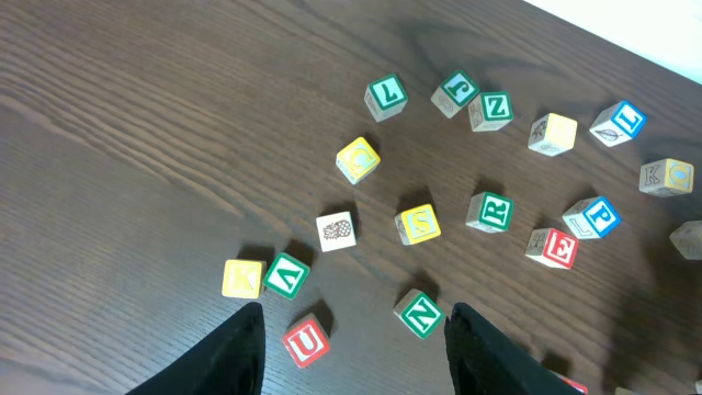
Q1. Tell me if pixel (633, 19) is beyond 20 cm from the camera. Return a boolean.
A1. true

Q2. Please estimate how far pixel (402, 352) lies from pixel (633, 19). Measure in cm. Number only.
A2. 42

Q3. What is the distance between the camera and pixel (117, 166), in cm? Number only.
A3. 33

Q4. Can you tell how far pixel (465, 178) is from the camera, in cm? Number only.
A4. 36

Q5. What's the range from the camera to pixel (2, 243), in cm? Number only.
A5. 31

Q6. Pixel (295, 305) is how far from the camera, in cm? Number only.
A6. 33

Q7. Estimate the camera's range to pixel (122, 348). Measure in cm. Number only.
A7. 31

Q8. Find the distance between pixel (402, 352) and the camera. Measure in cm. Number only.
A8. 33

